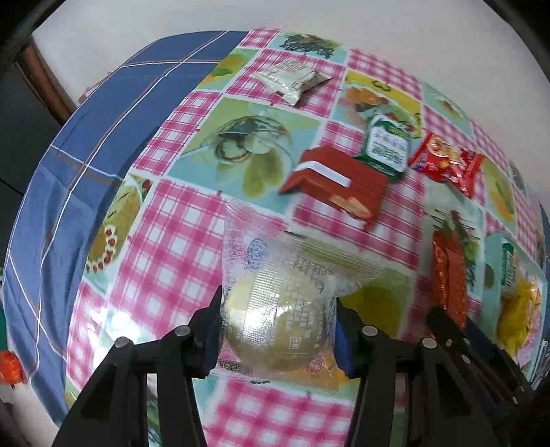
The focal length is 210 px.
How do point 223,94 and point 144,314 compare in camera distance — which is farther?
point 223,94

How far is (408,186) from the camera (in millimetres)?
183

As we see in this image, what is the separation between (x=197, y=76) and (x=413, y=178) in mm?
304

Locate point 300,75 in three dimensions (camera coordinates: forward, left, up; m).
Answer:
(0.197, -0.028, 0.168)

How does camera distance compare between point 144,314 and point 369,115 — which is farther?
point 369,115

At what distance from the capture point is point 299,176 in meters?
0.15

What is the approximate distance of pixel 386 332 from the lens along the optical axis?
0.14 meters

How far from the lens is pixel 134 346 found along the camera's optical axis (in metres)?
0.06

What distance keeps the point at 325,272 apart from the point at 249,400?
0.387 ft

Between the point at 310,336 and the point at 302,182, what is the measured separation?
0.11 meters

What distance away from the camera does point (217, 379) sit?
0.402 ft

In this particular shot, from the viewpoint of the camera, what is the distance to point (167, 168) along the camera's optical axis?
17.9cm

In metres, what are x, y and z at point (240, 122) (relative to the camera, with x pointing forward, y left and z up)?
(0.199, 0.035, 0.104)

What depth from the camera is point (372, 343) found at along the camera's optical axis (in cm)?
6.5

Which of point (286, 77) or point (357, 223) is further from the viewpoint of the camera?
point (286, 77)

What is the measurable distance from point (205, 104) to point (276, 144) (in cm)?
10.5

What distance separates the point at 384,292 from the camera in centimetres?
14.9
